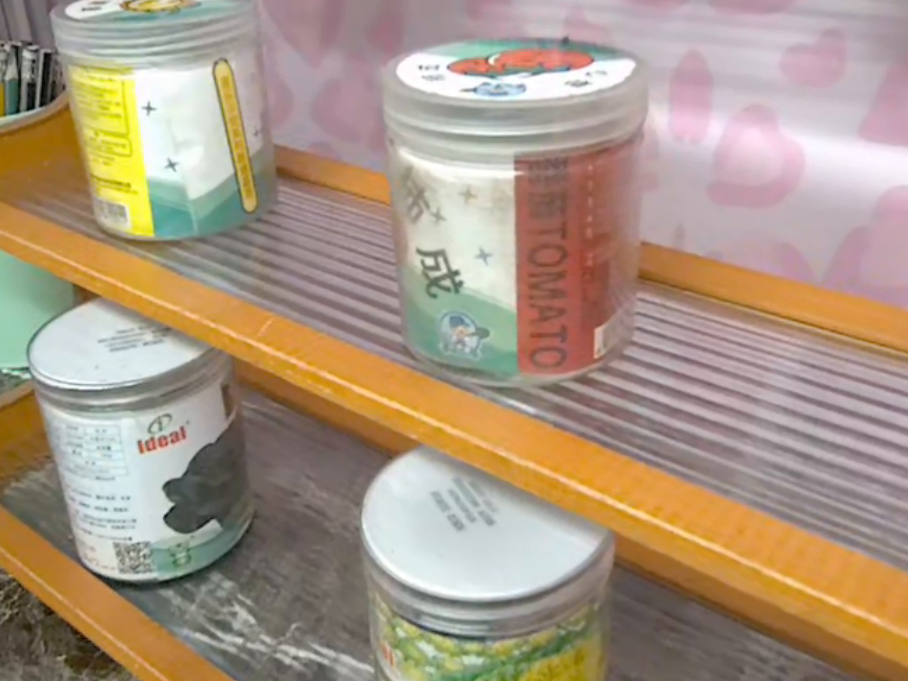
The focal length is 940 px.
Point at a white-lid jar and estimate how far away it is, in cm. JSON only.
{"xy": [161, 49], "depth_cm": 37.7}
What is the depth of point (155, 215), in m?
0.402
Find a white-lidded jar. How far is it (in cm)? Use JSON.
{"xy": [486, 572], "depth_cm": 28.7}
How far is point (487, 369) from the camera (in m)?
0.304
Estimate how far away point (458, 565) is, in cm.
29.1
